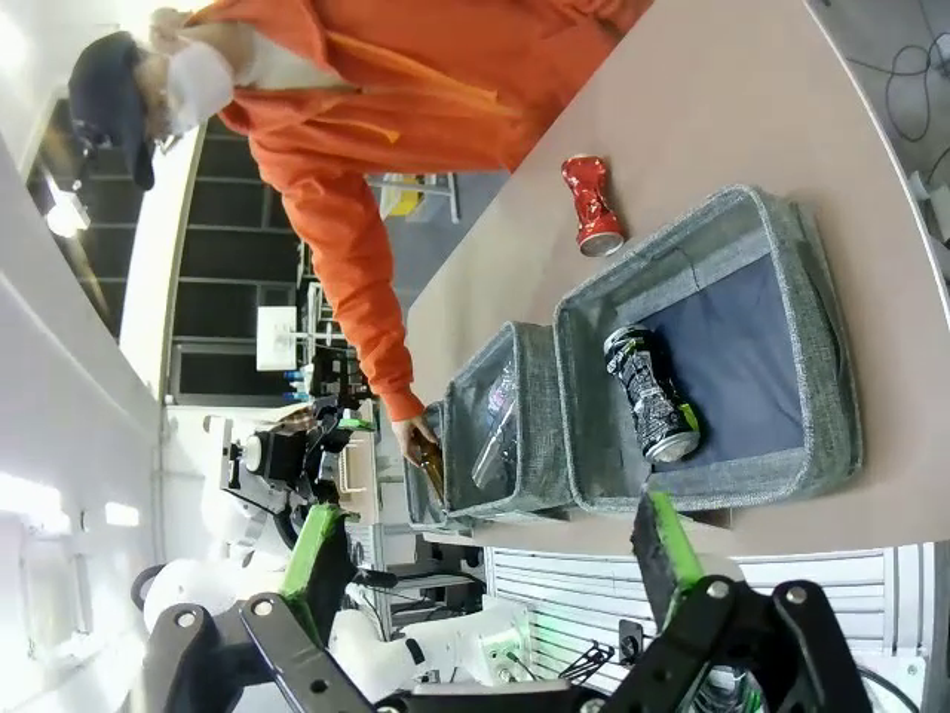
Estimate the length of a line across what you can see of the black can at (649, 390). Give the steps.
True size ≈ 13.5 cm
Edge pixels: (623, 328), (679, 458)
Apparent size = √((679 - 623)² + (458 - 328)²) = 142 px
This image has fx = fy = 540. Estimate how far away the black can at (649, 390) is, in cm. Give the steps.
Depth = focal length · true size / apparent size = 540 · 13.5 / 142 = 51.3 cm
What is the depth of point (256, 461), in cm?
56.4
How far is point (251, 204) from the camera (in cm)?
582.4
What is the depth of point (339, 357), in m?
4.45
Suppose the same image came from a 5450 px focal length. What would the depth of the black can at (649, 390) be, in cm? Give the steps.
Depth = focal length · true size / apparent size = 5450 · 13.5 / 142 = 518.1 cm
